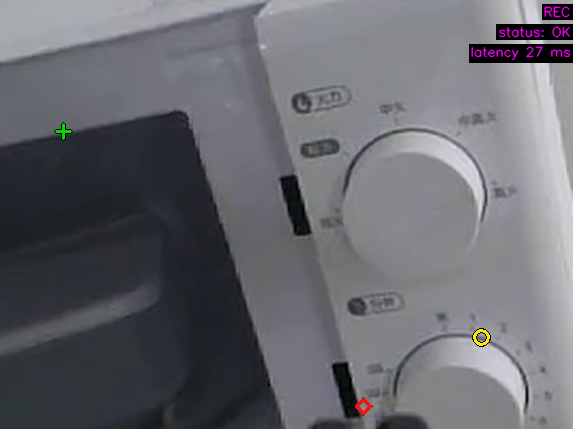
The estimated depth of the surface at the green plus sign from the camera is 38.6 cm.
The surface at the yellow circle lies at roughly 35.7 cm from the camera.
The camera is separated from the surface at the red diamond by 37.7 cm.
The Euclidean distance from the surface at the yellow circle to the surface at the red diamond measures 5.1 cm.
